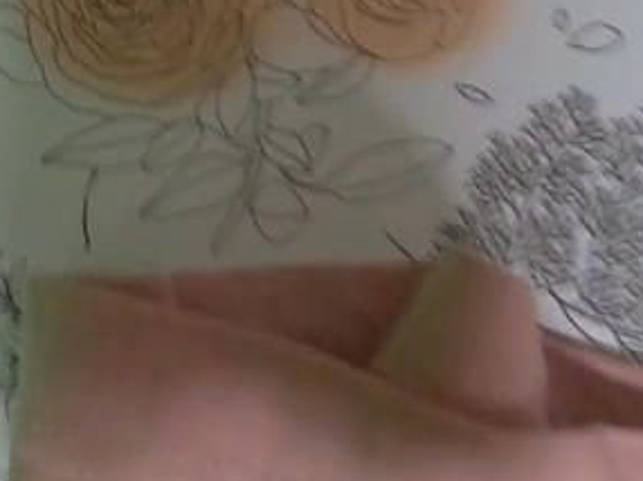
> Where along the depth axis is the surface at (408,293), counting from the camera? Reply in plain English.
Depth: 14.1 centimeters.
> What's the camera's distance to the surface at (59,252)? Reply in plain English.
Roughly 13.2 centimeters.
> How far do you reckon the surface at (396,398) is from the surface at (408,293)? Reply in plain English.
I'd say 2.0 centimeters.
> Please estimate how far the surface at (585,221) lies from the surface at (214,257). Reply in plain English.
It comes to 6.0 centimeters.
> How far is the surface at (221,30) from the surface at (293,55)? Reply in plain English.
Close to 1.2 centimeters.
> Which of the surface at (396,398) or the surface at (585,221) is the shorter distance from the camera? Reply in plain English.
The surface at (396,398) sits closer.
